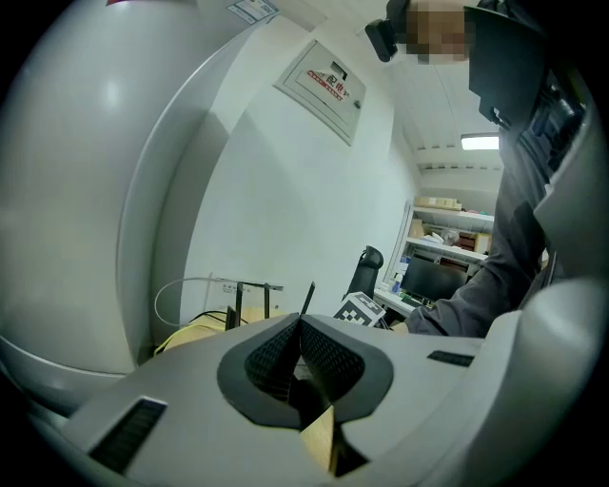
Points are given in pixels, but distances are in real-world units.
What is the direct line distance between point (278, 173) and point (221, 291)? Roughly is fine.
51 centimeters
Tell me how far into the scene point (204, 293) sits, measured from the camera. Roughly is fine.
46 centimeters
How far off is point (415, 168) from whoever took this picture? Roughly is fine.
174 centimeters
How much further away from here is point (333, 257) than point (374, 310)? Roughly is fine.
57 centimeters
